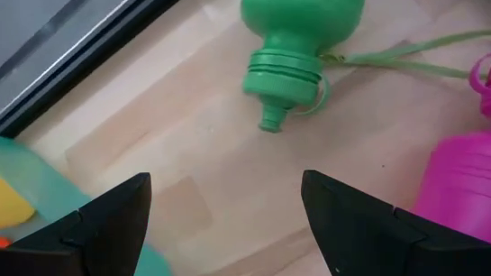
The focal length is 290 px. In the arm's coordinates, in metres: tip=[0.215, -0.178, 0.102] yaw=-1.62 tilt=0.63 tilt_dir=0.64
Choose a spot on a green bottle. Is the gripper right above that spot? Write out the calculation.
Green bottle: pixel (297, 27)
Where the gripper would land: (287, 182)
Error right in the image ≈ 0.019 m
Error up in the image ≈ 0.089 m
Image right, in the arm's axes = (cos(yaw), sin(yaw)) = (cos(-1.62), sin(-1.62)) = (-0.049, -0.999)
Image up, in the arm's axes = (-sin(yaw), cos(yaw)) = (0.999, -0.049)
Move = error right × image right + error up × image up = 0.019 × (-0.049, -0.999) + 0.089 × (0.999, -0.049) = (0.088, -0.023) m
New position = tip + move = (0.215, -0.178) + (0.088, -0.023) = (0.303, -0.201) m
Distance to move = √(0.088² + (-0.023)²) = 0.091 m
Lined up (within 0.02 m)? 0.091 ≥ 0.02, so no
